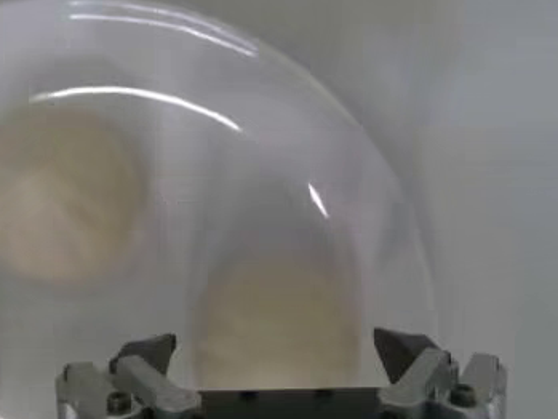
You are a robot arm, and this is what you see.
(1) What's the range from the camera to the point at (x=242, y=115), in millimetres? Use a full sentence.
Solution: In camera coordinates, the point at (x=242, y=115) has a depth of 273 mm.
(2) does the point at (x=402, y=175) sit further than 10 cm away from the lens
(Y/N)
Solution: Y.
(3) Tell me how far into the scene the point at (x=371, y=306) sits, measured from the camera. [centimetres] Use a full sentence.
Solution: Seen from the camera, the point at (x=371, y=306) lies at a depth of 26.7 cm.
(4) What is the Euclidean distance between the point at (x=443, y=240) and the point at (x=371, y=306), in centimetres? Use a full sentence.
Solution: Going straight from the point at (x=443, y=240) to the point at (x=371, y=306) covers 5.5 cm.
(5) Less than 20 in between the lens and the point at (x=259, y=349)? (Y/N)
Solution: Y.
